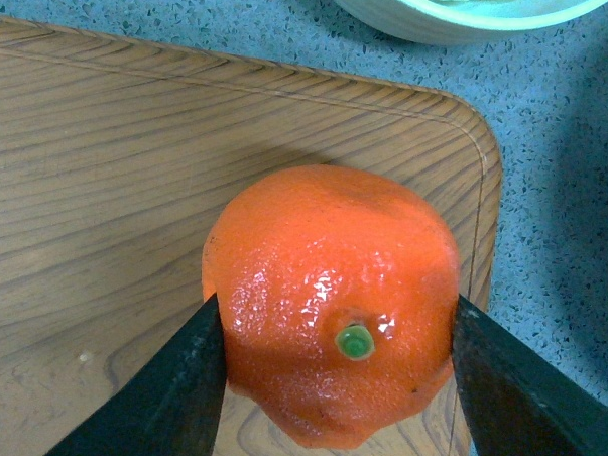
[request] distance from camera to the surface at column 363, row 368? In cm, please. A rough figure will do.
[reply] It's about 8 centimeters away.
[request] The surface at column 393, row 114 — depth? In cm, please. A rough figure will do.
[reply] Close to 15 centimeters.
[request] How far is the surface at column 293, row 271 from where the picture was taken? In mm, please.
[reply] 84 millimeters.
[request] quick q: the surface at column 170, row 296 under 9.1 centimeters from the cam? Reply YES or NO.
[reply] NO
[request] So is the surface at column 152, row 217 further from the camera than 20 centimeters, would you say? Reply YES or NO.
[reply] NO
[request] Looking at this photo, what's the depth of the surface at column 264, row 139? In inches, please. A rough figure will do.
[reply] It's about 6 inches away.
